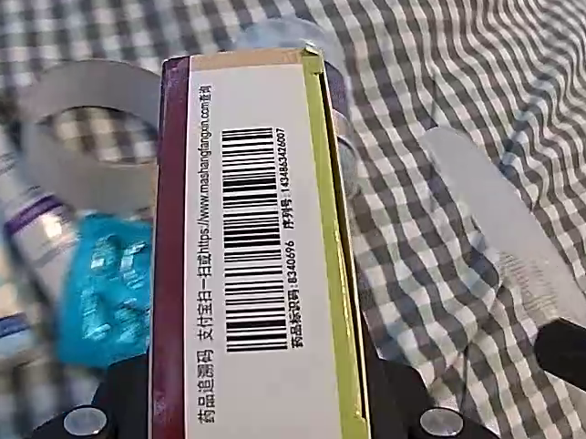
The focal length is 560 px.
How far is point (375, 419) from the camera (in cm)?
8.1
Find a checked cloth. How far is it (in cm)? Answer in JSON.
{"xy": [464, 26], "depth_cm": 38.7}
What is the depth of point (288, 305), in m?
0.08
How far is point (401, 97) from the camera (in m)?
0.34
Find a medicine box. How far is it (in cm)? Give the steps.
Location: (259, 263)
Edge pixels: (154, 268), (350, 259)
Size in the image = √((350 − 154)² + (268 − 259)²) = 196 px
Real size ≈ 3.0 cm
Distance from the camera = focal length × real size ÷ size in the image = 560 × 3.0 ÷ 196 = 8.6 cm
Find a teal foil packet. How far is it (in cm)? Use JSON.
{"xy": [104, 290], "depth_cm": 23.0}
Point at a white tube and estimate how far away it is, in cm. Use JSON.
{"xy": [13, 190], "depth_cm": 23.9}
